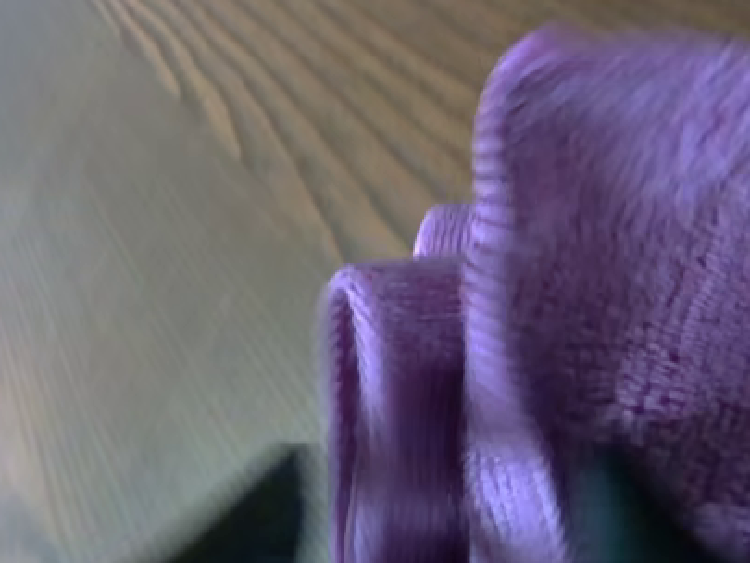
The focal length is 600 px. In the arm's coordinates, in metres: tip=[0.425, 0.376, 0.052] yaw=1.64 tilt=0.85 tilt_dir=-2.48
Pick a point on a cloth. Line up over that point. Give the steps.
Cloth: at (725, 289)
Spot straight below the gripper: (491, 479)
Error right in the image ≈ 0.040 m
Error up in the image ≈ 0.032 m
Image right, in the arm's axes = (cos(yaw), sin(yaw)) = (cos(1.64), sin(1.64)) = (-0.069, 0.998)
Image up, in the arm's axes = (-sin(yaw), cos(yaw)) = (-0.998, -0.069)
Move = error right × image right + error up × image up = 0.040 × (-0.069, 0.998) + 0.032 × (-0.998, -0.069) = (-0.035, 0.038) m
Goal = tip + move = (0.425, 0.376) + (-0.035, 0.038) = (0.390, 0.414) m
Length of the move = √((-0.035)² + 0.038²) = 0.052 m
Lined up before the move (within 0.02 m)? 0.052 ≥ 0.02, so no
